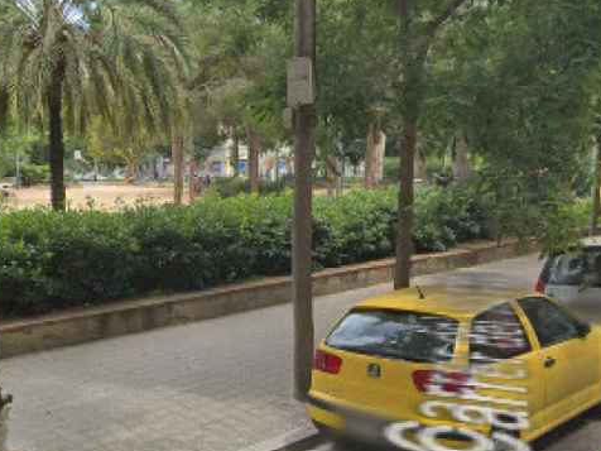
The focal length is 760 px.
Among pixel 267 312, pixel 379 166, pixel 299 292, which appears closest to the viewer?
pixel 299 292

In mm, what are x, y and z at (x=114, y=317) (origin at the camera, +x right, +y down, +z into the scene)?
(-2265, 1115, 9566)

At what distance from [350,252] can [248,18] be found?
4.89 metres

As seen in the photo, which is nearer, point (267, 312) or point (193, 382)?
point (193, 382)

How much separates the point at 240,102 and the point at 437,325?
405cm

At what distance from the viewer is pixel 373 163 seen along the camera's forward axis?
2932 cm

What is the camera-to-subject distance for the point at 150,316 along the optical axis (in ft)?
32.7

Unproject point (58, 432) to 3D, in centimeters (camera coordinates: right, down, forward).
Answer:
(-198, 169, 652)

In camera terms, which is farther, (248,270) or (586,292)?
(248,270)

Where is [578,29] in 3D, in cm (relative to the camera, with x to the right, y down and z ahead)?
(269, -189, 710)

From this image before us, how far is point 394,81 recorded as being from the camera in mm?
7466

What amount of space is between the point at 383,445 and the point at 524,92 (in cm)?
345

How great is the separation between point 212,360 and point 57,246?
2.42 m

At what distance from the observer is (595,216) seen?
50.0 feet

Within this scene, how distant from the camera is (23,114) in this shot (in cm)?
1416

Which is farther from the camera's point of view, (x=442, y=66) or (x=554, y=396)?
(x=442, y=66)

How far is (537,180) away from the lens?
7.08 m

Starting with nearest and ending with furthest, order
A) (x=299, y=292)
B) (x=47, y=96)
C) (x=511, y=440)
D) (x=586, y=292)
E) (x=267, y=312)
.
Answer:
(x=511, y=440), (x=299, y=292), (x=586, y=292), (x=267, y=312), (x=47, y=96)

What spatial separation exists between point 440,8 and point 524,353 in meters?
4.77

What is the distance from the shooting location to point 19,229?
9.50 metres

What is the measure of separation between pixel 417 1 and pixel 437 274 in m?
6.47

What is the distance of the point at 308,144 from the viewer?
701cm

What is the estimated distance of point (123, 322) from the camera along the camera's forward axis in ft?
31.7
